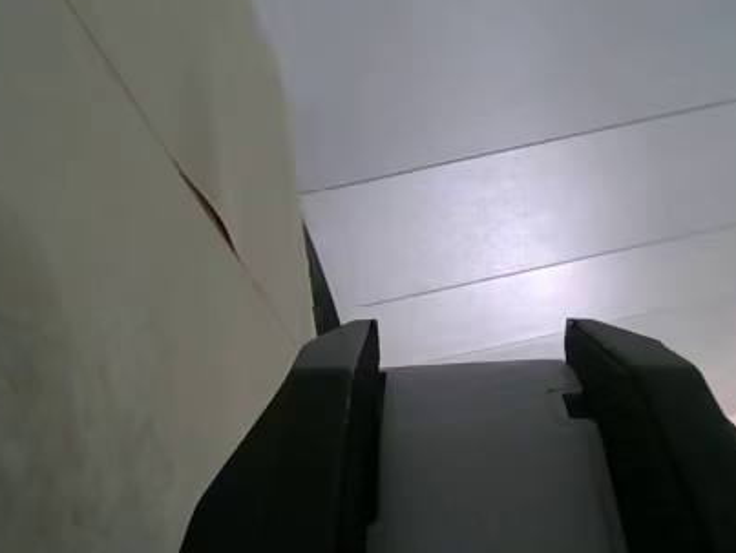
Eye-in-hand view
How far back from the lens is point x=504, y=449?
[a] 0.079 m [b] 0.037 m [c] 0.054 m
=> a
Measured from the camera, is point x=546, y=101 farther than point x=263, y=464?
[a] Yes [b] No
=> a
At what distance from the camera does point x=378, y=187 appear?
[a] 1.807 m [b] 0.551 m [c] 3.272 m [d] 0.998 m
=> d
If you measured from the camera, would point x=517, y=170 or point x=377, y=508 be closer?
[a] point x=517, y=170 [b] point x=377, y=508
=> b
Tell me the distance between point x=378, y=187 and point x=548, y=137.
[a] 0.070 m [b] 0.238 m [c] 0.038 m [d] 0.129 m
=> b
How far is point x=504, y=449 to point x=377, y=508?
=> 0.016 m
